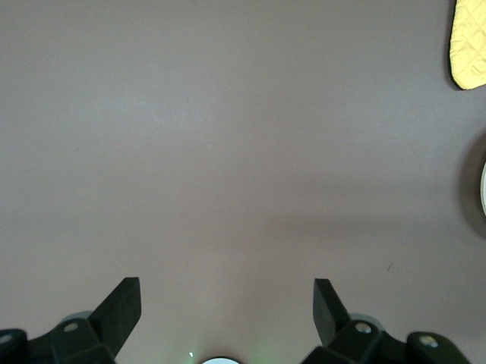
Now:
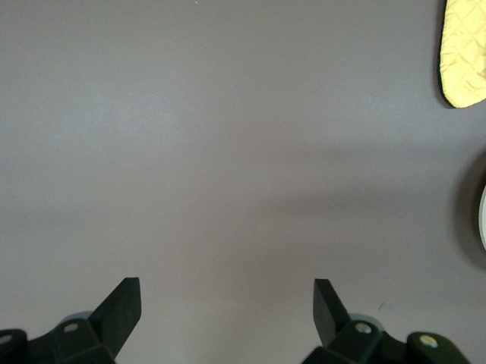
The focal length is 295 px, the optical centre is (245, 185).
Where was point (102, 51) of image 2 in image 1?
[162, 28]
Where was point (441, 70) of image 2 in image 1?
[451, 55]
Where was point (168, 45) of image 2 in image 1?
[217, 26]
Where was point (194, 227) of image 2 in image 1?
[227, 183]
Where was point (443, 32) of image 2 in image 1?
[454, 22]
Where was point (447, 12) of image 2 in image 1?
[458, 5]
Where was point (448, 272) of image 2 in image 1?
[452, 239]
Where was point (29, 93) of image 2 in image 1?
[99, 62]
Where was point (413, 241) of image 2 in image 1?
[421, 208]
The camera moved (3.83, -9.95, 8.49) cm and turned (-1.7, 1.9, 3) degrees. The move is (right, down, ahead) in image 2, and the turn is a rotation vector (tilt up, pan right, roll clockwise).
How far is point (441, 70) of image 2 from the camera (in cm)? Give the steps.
Same point in image 1: (451, 55)
Lens distortion: small
With the camera's turn undone = (451, 55) rotated by (1.7, -1.9, -3) degrees = (432, 37)
Shift in y = 37 - 70 = -33 px
Pixels from centre = 37 - 185 = -148 px
Depth = (focal length · move down - pixels from centre · move ahead) / shift = (295 · (-9.95) - (-148) · 8.49) / (-33) = (-2935.25 - (-1256.52)) / (-33) = -1678.73 / (-33) = 50.9 cm
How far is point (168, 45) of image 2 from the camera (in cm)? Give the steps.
Same point in image 1: (217, 26)
Lens distortion: small
With the camera's turn undone = (217, 26) rotated by (1.7, -1.9, -3) degrees = (198, 16)
Shift in x = 198 - 168 = 30 px
Pixels from centre = 198 - 245 = -47 px
Depth = (focal length · move right - pixels from centre · move ahead) / shift = (295 · 3.83 - (-47) · 8.49) / 30 = (1129.85 - (-399.03)) / 30 = 1528.88 / 30 = 51.0 cm
